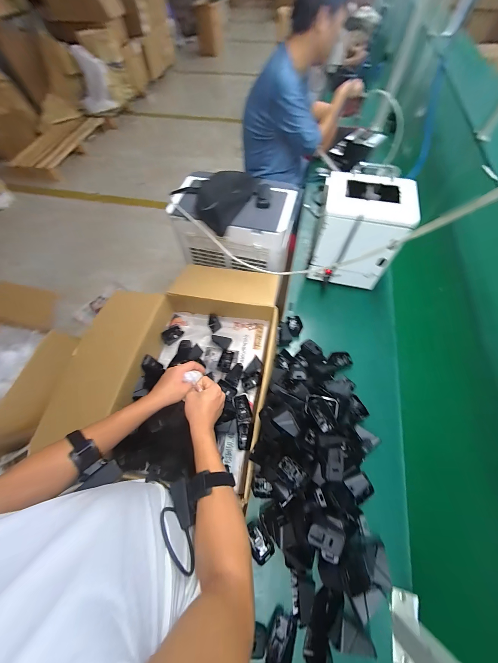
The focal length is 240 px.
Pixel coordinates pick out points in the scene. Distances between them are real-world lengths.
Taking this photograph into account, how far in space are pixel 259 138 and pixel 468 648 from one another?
1975mm

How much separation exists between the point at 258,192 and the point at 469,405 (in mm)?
963

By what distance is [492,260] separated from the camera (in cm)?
65.2

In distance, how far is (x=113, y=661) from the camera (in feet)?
0.486

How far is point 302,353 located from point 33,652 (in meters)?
0.657

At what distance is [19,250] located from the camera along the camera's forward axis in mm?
1726

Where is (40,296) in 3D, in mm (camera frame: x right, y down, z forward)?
(-1016, -168, 1162)

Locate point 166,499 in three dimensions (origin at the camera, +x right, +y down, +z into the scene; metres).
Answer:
(-0.138, 0.281, 0.398)

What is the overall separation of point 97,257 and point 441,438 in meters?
2.309

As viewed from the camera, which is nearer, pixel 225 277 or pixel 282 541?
pixel 282 541

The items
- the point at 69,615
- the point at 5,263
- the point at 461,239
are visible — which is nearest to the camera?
the point at 69,615

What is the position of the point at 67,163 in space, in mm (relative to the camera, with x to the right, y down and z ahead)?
(-1520, -1408, 2000)

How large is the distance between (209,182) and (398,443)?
1.079 meters

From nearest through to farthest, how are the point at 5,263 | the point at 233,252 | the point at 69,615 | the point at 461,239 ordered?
1. the point at 69,615
2. the point at 461,239
3. the point at 233,252
4. the point at 5,263

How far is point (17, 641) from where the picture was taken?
14.3 cm

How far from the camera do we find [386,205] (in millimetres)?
627

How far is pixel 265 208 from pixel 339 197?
0.293 meters

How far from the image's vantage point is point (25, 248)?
5.731ft

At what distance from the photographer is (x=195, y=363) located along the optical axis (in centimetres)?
58.5

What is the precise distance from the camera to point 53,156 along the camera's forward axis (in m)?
1.697

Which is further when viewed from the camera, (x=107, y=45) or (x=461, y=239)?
(x=107, y=45)

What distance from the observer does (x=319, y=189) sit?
1115 mm

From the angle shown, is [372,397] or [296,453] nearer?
[296,453]
